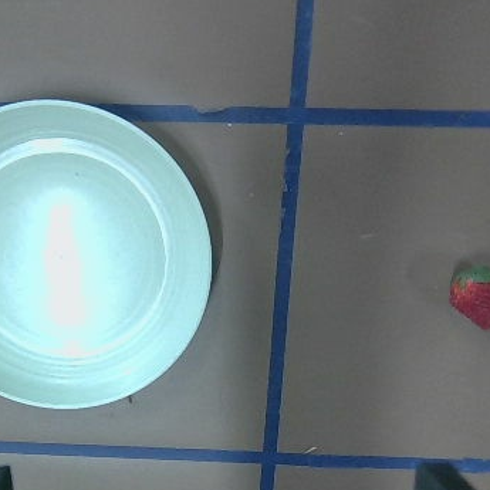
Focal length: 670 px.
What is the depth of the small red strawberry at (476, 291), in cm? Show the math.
Physical size ≈ 3.7 cm
Edges: (476, 266), (476, 324)
Size in pixels = 324 - 266 = 58 px
Distance from the camera = focal length * physical size / size in pixels = 670 * 3.7 / 58 = 42.7 cm
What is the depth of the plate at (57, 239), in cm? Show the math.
Physical size ≈ 19.5 cm
Edges: (56, 101), (56, 406)
Size in pixels = 406 - 101 = 305 px
Distance from the camera = focal length * physical size / size in pixels = 670 * 19.5 / 305 = 42.8 cm
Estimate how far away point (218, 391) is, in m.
0.468
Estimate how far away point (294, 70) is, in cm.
40.1
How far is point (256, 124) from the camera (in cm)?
41.1
